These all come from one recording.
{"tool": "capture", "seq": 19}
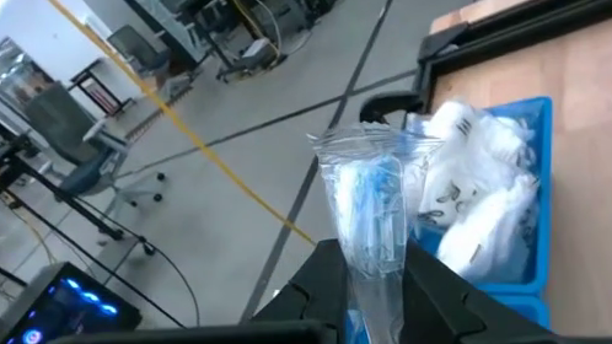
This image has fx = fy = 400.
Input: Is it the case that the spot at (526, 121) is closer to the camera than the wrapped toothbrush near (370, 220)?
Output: Nope.
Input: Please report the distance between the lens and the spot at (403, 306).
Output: 9 centimetres.
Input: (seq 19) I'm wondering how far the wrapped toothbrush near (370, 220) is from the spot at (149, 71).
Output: 619 centimetres.
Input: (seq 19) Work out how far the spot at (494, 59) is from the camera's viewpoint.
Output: 43 centimetres.
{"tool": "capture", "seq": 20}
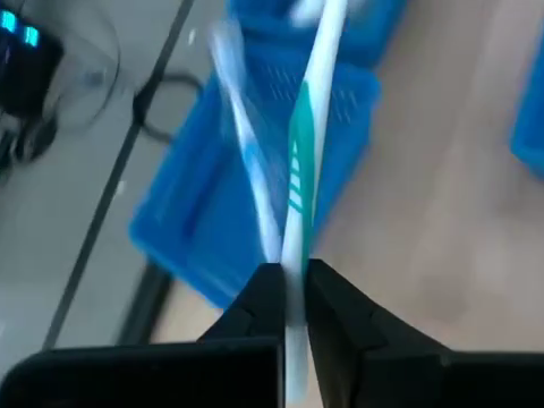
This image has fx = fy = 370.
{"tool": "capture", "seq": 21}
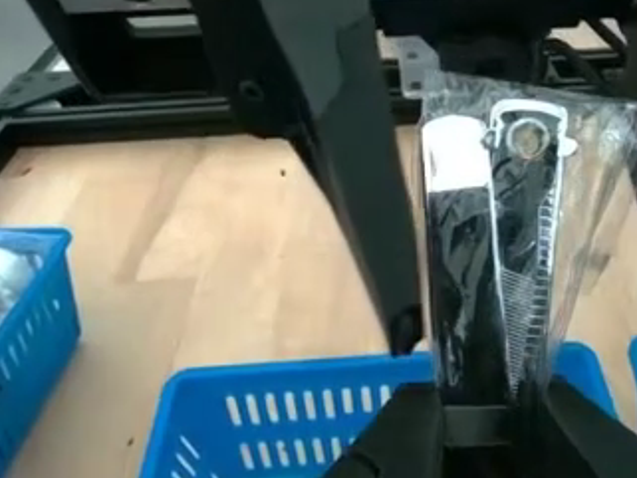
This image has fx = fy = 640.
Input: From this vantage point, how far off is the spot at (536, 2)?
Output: 13 centimetres.
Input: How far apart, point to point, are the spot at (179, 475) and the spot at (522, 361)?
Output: 16 centimetres.
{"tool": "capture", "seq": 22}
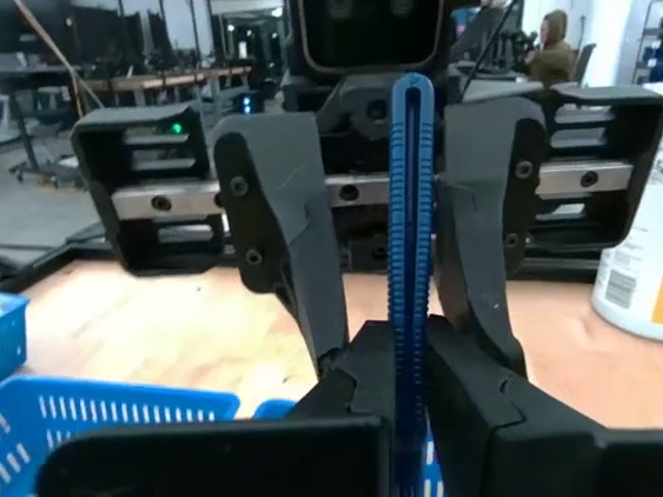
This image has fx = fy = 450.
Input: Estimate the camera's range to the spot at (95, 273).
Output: 55 centimetres.
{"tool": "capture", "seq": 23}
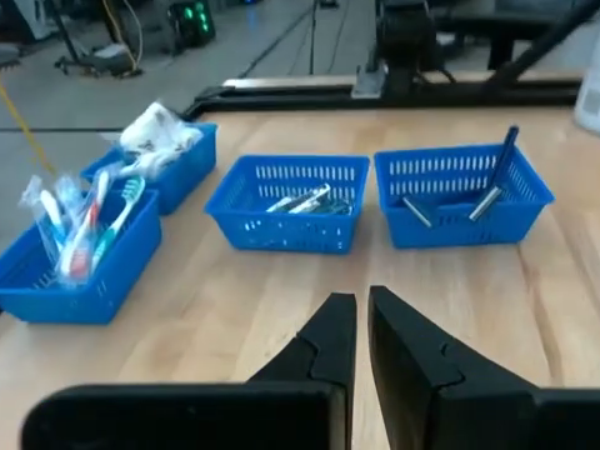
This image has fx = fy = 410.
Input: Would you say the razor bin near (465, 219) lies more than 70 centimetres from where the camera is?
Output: Nope.
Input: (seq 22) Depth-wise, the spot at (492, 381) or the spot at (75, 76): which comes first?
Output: The spot at (492, 381).
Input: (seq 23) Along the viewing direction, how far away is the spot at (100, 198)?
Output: 43 centimetres.
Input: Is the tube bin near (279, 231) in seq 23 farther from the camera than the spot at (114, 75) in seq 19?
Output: Nope.
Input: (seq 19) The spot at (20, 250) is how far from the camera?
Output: 350 centimetres.
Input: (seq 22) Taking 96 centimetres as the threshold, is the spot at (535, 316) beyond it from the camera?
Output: Nope.
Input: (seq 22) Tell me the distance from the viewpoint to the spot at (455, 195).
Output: 11 centimetres.
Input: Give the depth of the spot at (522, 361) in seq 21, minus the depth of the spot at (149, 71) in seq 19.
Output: -562 centimetres.
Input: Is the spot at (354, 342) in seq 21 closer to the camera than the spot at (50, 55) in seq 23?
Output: Yep.
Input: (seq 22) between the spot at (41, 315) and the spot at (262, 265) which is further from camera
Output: The spot at (41, 315).
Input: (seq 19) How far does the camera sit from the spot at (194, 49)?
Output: 538 centimetres.
